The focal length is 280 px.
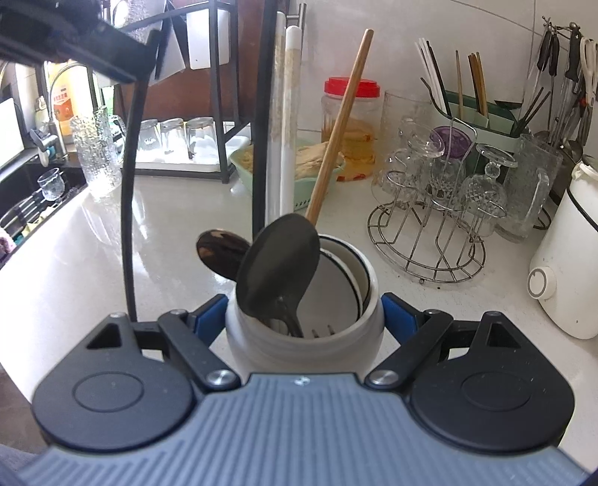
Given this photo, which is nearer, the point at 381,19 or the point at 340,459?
the point at 340,459

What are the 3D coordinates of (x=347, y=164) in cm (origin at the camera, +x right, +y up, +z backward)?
(7.5, 10.8, -44.6)

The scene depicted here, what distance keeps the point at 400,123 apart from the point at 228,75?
0.991ft

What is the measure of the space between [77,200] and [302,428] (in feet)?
1.916

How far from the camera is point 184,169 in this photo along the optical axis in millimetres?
453

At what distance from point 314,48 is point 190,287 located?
0.445m

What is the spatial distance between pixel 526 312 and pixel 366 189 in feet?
1.013

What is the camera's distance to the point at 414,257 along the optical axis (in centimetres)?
31.8

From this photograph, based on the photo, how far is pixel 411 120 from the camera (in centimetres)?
36.6

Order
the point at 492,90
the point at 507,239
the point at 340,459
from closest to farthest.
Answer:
the point at 340,459 < the point at 507,239 < the point at 492,90

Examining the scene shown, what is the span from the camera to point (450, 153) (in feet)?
0.941

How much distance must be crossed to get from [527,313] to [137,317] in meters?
0.443

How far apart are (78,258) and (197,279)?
0.665 ft

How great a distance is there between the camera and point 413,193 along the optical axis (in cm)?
34.3

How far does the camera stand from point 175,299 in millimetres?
261

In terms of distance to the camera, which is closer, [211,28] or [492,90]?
[211,28]

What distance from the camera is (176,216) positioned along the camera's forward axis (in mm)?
373

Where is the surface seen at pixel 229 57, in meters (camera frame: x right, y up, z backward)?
(-0.122, 0.288, -0.385)

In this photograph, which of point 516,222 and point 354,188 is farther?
point 354,188

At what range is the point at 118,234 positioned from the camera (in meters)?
0.336

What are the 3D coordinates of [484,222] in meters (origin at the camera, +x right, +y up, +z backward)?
(0.245, 0.010, -0.313)

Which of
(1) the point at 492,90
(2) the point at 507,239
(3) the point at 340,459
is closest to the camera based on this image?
(3) the point at 340,459

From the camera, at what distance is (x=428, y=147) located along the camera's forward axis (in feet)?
0.949
